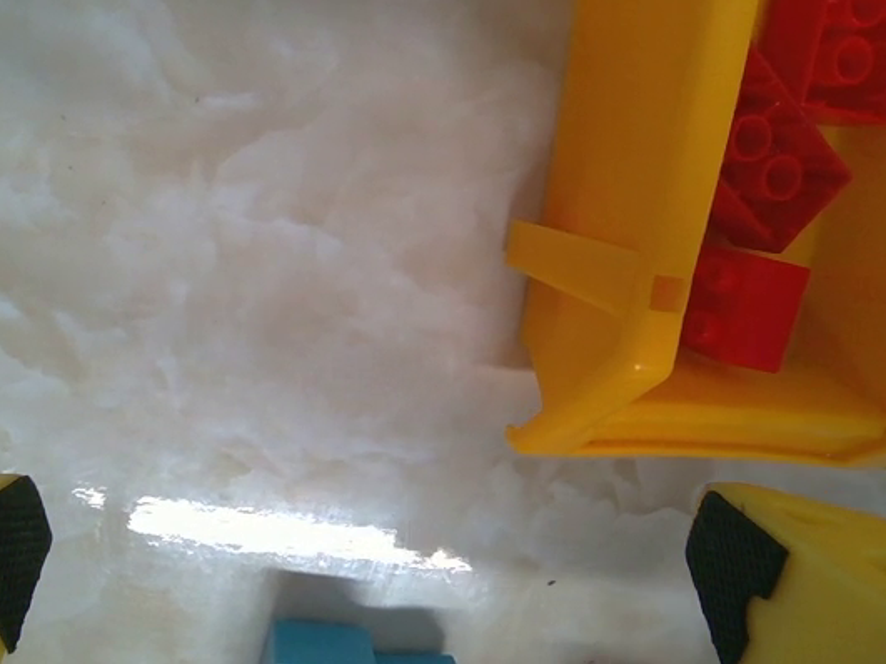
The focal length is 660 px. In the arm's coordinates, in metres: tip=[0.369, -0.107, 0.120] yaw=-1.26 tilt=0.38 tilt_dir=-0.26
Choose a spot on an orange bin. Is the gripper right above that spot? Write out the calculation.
Orange bin: at (621, 201)
Where the gripper would land: (289, 338)
Gap right in the picture ~ 0.071 m
Gap up in the picture ~ 0.043 m
Picture right, in the arm's axes = (cos(yaw), sin(yaw)) = (cos(-1.26), sin(-1.26)) = (0.306, -0.952)
Picture up, in the arm's axes = (-sin(yaw), cos(yaw)) = (0.952, 0.306)
Move = gap right * picture right + gap up * picture up = 0.071 * (0.306, -0.952) + 0.043 * (0.952, 0.306) = (0.063, -0.054) m
New position = tip + move = (0.369, -0.107) + (0.063, -0.054) = (0.432, -0.161) m
Distance to move = sqrt(0.063**2 + (-0.054)**2) = 0.083 m
Lined up (within 0.02 m)? 0.083 >= 0.02, so no
